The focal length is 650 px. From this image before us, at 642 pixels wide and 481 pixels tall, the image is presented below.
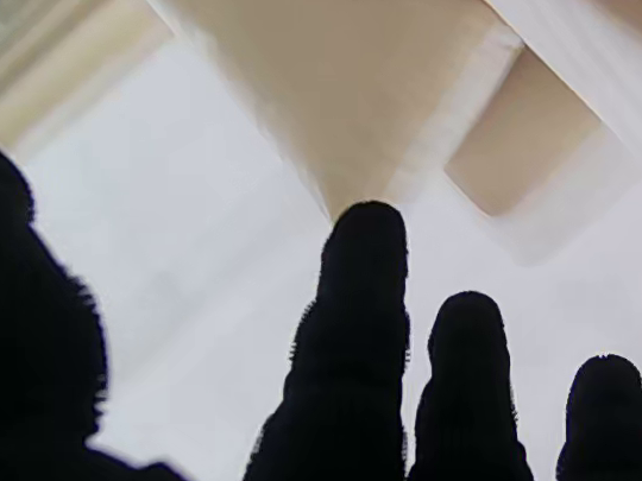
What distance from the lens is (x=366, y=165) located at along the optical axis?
0.526 metres

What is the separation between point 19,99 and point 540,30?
507 mm

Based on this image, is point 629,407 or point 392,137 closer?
point 629,407

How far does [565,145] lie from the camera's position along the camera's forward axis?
47.7 cm

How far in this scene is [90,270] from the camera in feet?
2.009

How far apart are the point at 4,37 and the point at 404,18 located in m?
0.422

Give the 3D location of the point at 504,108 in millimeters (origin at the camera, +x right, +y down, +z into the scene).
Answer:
(148, -105, 499)

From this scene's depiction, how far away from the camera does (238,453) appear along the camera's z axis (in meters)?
0.537

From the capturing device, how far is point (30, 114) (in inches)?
26.79

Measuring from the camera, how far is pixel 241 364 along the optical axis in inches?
21.27

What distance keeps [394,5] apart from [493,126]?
5.71 inches

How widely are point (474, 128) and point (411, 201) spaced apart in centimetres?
7.7

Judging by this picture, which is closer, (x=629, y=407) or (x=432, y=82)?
(x=629, y=407)

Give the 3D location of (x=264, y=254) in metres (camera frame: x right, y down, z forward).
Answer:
(-0.042, 0.010, 0.542)

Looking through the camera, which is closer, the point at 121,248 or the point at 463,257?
the point at 463,257

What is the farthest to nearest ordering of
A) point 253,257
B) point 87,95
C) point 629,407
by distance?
point 87,95 > point 253,257 > point 629,407

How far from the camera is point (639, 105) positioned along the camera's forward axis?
45.3 cm

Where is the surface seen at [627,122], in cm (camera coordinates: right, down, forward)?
(23.2, -8.8, 45.6)

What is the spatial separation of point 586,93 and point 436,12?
0.149 metres

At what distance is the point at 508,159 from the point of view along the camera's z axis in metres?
0.492

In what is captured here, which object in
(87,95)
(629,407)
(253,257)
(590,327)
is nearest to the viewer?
(629,407)

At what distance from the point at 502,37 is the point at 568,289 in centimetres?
21.3

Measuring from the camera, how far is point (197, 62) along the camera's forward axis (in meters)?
0.612
